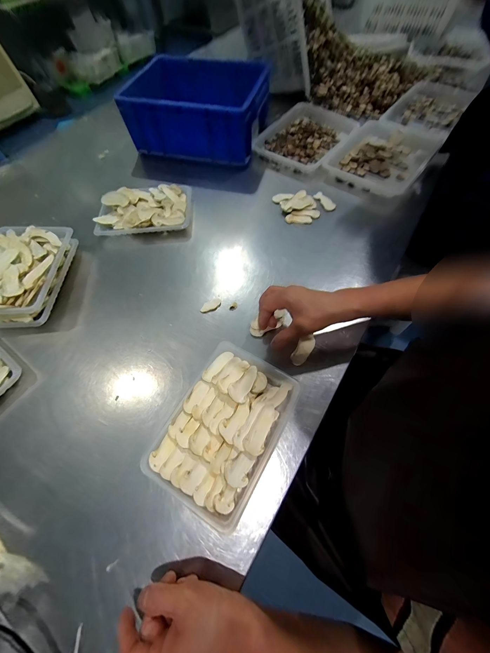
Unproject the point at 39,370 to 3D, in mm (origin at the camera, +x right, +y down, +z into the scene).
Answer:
(-358, 77, 406)

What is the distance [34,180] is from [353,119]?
96.9cm

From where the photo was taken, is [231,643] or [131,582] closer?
[231,643]

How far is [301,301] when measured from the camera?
1.009ft

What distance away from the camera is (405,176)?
1.886ft

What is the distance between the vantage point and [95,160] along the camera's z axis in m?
0.686

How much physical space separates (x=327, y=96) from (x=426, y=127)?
12.16 inches

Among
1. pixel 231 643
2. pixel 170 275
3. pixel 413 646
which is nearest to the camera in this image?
pixel 413 646

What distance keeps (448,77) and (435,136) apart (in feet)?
1.549

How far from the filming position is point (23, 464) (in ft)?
1.111

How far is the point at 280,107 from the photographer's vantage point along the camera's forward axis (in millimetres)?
893

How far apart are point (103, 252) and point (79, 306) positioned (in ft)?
0.456

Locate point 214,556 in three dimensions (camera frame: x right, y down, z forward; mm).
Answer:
(-36, 278, 281)

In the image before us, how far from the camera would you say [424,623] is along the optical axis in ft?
0.543

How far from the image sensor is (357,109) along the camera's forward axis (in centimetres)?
73.5

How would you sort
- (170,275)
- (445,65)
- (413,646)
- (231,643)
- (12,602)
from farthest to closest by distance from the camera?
1. (445,65)
2. (170,275)
3. (12,602)
4. (231,643)
5. (413,646)

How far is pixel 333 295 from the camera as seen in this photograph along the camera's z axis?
1.061 ft

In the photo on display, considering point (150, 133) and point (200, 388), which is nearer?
point (200, 388)

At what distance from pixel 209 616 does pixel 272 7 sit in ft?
4.055

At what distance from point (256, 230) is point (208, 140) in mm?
285

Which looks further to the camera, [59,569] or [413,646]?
[59,569]

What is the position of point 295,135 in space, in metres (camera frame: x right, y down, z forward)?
(0.145, -0.545, 0.667)

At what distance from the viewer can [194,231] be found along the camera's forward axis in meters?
0.537
